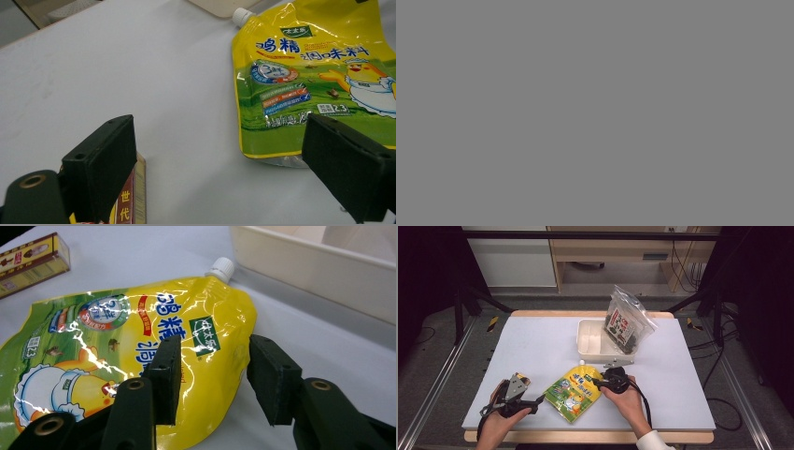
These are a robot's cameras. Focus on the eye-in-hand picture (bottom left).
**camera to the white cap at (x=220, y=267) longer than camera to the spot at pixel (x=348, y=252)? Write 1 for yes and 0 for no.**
1

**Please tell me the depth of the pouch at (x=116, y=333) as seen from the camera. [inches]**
Estimated at 6.5 in.

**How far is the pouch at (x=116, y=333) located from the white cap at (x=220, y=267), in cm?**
The distance is about 10.4 cm.

